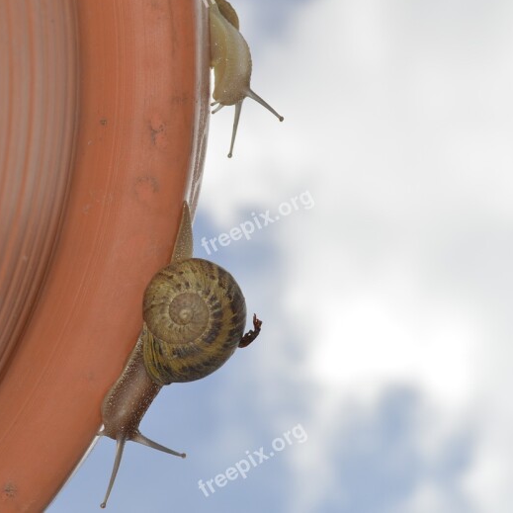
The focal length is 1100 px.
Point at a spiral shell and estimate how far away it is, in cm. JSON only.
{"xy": [191, 320], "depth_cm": 23.6}
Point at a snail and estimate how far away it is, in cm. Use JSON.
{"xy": [231, 63], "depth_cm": 28.7}
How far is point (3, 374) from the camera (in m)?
0.233
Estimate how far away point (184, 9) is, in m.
0.238
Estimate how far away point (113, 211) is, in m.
0.235
